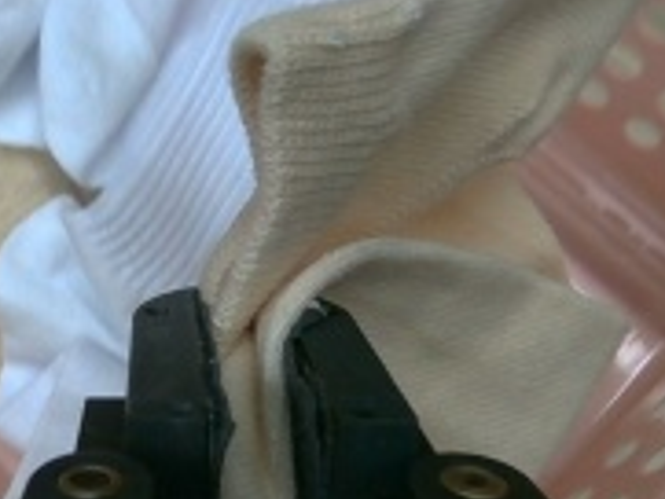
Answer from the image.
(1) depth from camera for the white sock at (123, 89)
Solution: 18.4 centimeters.
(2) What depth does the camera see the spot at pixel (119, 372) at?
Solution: 18.1 centimeters.
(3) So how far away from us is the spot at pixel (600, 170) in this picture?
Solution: 21.9 centimeters.
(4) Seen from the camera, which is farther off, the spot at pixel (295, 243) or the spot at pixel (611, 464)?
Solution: The spot at pixel (611, 464).
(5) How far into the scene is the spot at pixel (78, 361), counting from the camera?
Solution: 17.9 centimeters.
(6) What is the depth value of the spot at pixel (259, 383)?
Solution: 9.4 centimeters.
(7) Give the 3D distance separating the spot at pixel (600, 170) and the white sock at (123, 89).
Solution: 12.0 centimeters.
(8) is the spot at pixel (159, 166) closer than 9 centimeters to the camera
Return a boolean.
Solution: False
